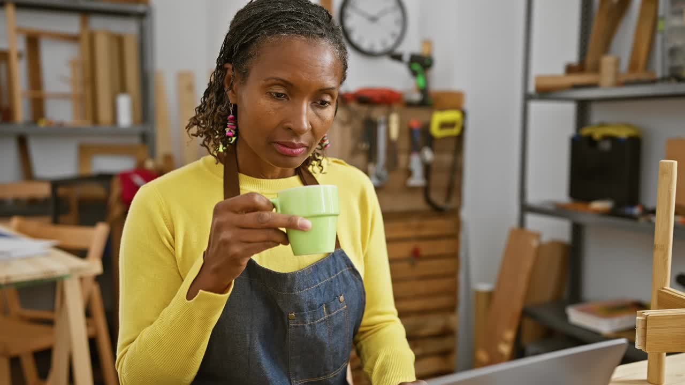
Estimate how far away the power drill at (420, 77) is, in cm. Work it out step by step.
Endpoints: (394, 52), (429, 103)
Physical size ~ 31.4 cm
Size in the image = sqrt((429 - 394)**2 + (103 - 52)**2) = 62 px
Focal length ~ 620 px
Depth = focal length * physical size / size in the image = 620 * 31.4 / 62 = 314.0 cm
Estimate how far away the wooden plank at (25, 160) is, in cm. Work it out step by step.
Endpoints: (21, 134), (28, 180)
Physical size ~ 26.6 cm
Size in the image = sqrt((28 - 21)**2 + (180 - 134)**2) = 47 px
Depth = focal length * physical size / size in the image = 620 * 26.6 / 47 = 350.9 cm
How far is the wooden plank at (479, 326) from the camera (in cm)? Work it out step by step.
Endpoints: (482, 283), (482, 361)
Physical size ~ 38.4 cm
Size in the image = 361 - 283 = 78 px
Depth = focal length * physical size / size in the image = 620 * 38.4 / 78 = 305.2 cm
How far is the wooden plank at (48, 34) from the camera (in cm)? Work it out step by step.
Endpoints: (18, 31), (80, 38)
Physical size ~ 35.2 cm
Size in the image = sqrt((80 - 18)**2 + (38 - 31)**2) = 62 px
Depth = focal length * physical size / size in the image = 620 * 35.2 / 62 = 352.0 cm
